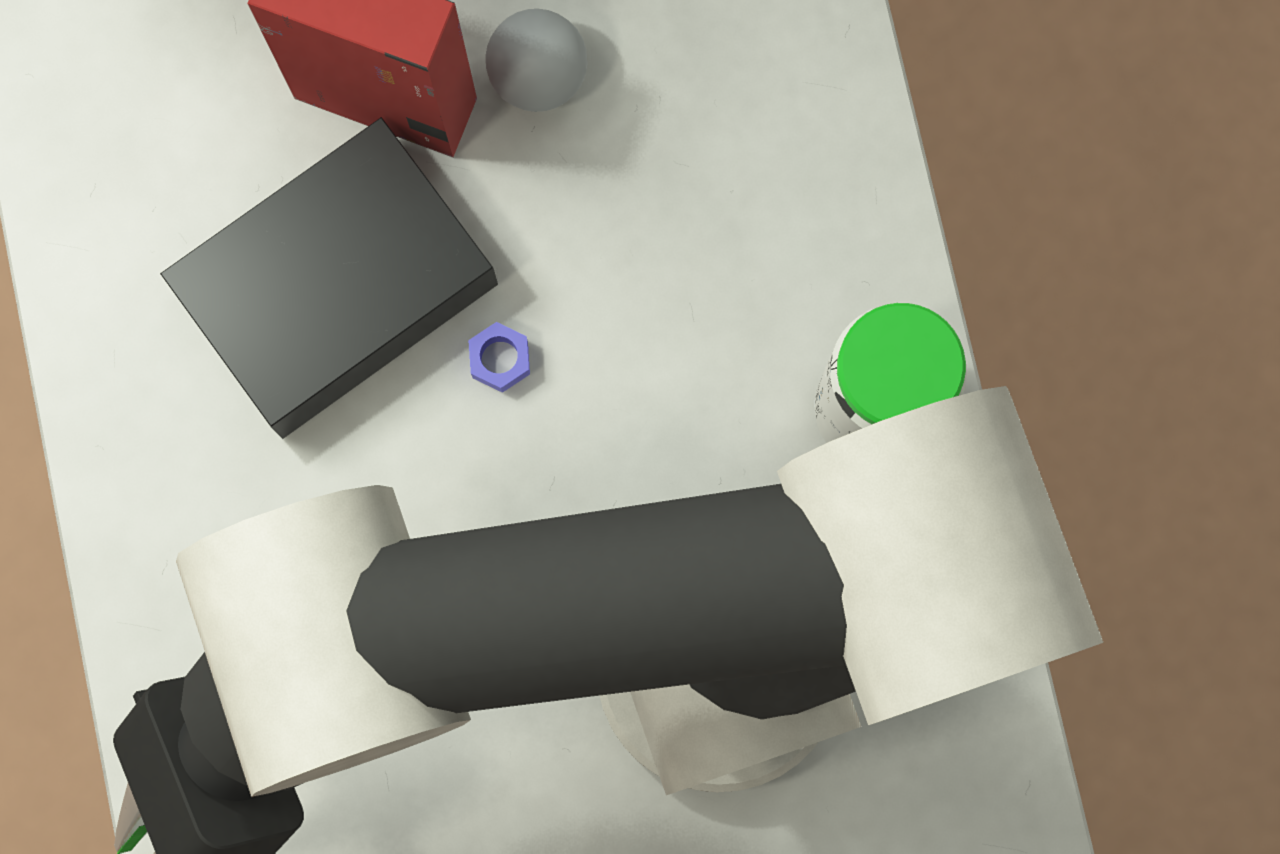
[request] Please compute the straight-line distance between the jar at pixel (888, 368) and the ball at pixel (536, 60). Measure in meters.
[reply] 0.27
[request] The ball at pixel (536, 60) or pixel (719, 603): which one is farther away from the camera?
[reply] ball at pixel (536, 60)
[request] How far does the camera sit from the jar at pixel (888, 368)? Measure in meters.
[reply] 1.25
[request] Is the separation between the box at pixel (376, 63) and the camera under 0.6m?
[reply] No
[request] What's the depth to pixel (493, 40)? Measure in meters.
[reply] 1.37
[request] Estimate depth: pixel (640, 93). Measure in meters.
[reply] 1.41
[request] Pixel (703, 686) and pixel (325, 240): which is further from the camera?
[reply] pixel (325, 240)
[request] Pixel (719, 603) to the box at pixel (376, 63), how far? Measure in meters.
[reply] 0.40
